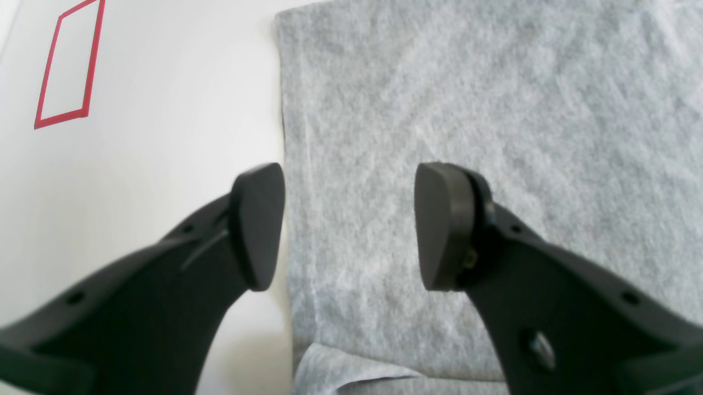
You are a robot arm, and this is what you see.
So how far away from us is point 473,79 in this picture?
218 mm.

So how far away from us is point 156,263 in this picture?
62 mm.

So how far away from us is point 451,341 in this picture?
188 mm.

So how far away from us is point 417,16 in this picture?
234 mm.

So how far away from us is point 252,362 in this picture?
216 mm.

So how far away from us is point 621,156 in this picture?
188 mm.

